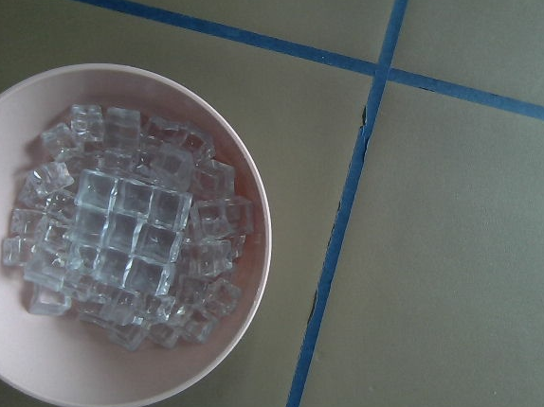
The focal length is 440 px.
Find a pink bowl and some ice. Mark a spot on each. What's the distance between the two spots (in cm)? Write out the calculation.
Pink bowl: at (61, 360), depth ~ 29.1 cm
Ice: at (48, 302), depth ~ 30.3 cm
Offset across the image ~ 3.9 cm
Depth offset = 30.3 - 29.1 = 1.2 cm
Total distance = sqrt(offset across the image**2 + depth offset**2) = sqrt(3.9**2 + 1.2**2) = 4.1 cm
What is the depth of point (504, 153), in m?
0.340
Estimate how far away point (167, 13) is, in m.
0.344
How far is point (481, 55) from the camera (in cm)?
33.9
